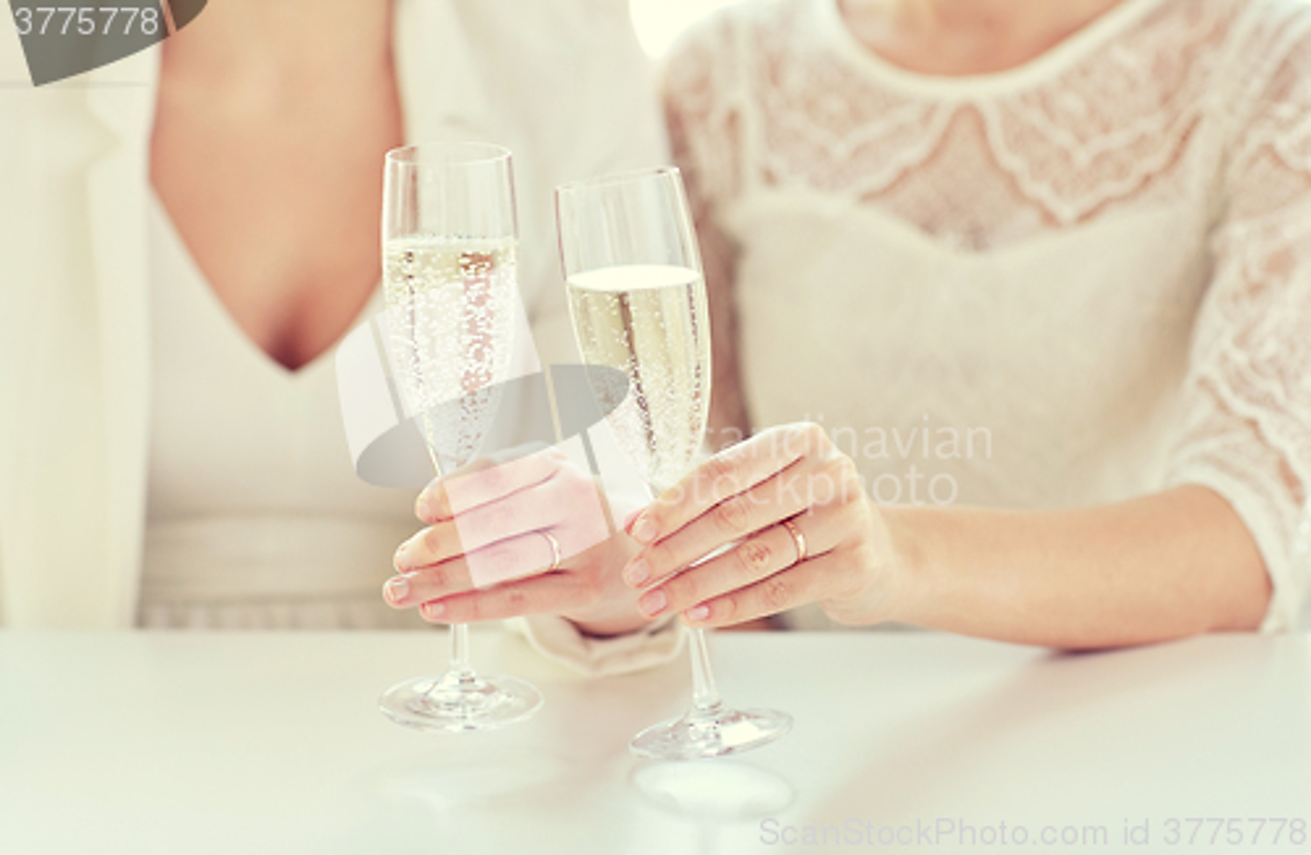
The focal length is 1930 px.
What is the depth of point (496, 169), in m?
0.77
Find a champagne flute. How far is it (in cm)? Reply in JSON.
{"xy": [662, 373], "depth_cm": 74.2}
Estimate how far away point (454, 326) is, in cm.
77.8
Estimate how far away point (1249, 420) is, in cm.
105.4
